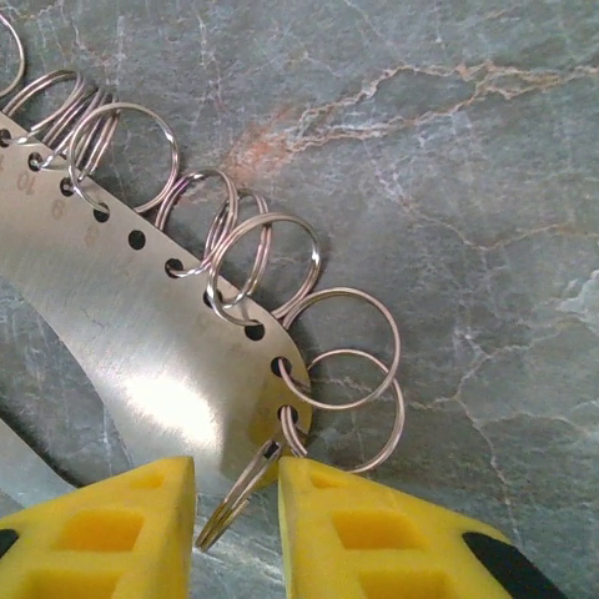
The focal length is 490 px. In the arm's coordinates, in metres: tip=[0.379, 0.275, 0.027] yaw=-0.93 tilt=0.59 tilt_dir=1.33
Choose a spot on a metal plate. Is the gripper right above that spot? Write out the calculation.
Metal plate: pixel (187, 387)
Where the gripper would land: (252, 467)
Offset right in the picture: about -0.014 m
Offset up in the picture: about 0.016 m
Picture right, in the arm's axes = (cos(yaw), sin(yaw)) = (cos(-0.93), sin(-0.93)) = (0.598, -0.802)
Picture up, in the arm's axes = (-sin(yaw), cos(yaw)) = (0.802, 0.598)
Move = offset right * picture right + offset up * picture up = -0.014 * (0.598, -0.802) + 0.016 * (0.802, 0.598) = (0.004, 0.021) m
New position = tip + move = (0.379, 0.275) + (0.004, 0.021) = (0.383, 0.296) m
Length of the move = sqrt(0.004^2 + 0.021^2) = 0.021 m
Lined up (within 0.02 m)? 0.021 >= 0.02, so no
